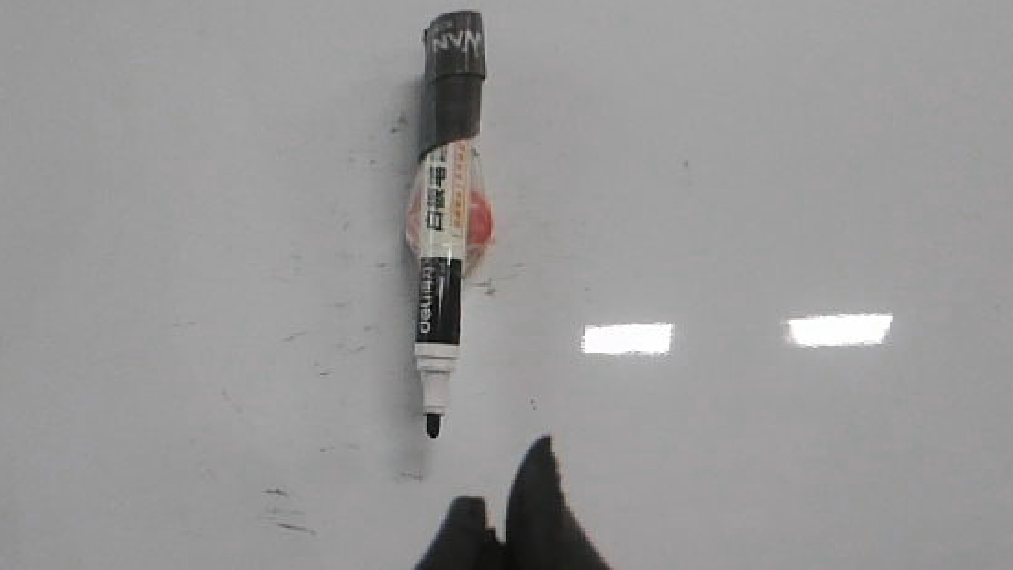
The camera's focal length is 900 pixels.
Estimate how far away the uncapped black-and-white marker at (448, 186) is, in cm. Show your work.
Real span ≈ 13.7 cm
Edge pixels: (439, 429), (455, 12)
Apparent span = √((455 - 439)² + (429 - 12)²) = 417 px
Distance = focal length · real span / apparent span = 900 · 13.7 / 417 = 29.6 cm
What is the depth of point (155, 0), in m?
0.333
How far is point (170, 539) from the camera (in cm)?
30.8
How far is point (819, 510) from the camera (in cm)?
30.3
